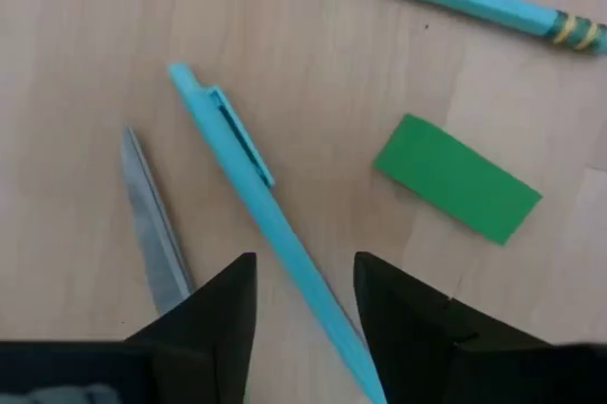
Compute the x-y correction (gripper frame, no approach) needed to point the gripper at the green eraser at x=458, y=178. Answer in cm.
In gripper coordinates, pointing the fingers straight at the green eraser at x=458, y=178 calls for a shift of 4.9 centimetres to the right and 2.3 centimetres up.

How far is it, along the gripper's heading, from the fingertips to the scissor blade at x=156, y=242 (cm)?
The forward offset of the scissor blade at x=156, y=242 from the gripper's fingertips along the gripper's pointing direction is 2.0 centimetres.

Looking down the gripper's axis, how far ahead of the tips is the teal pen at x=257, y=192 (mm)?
In the gripper's forward direction, the gap from the tips to the teal pen at x=257, y=192 measures 18 millimetres.

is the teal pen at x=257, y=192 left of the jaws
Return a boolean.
true

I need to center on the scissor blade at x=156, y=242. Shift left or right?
To line up with the scissor blade at x=156, y=242, the gripper must shift left.

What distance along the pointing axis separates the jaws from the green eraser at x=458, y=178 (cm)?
Measured along the approach axis, the fingertips are short of the green eraser at x=458, y=178 by 1.4 centimetres.

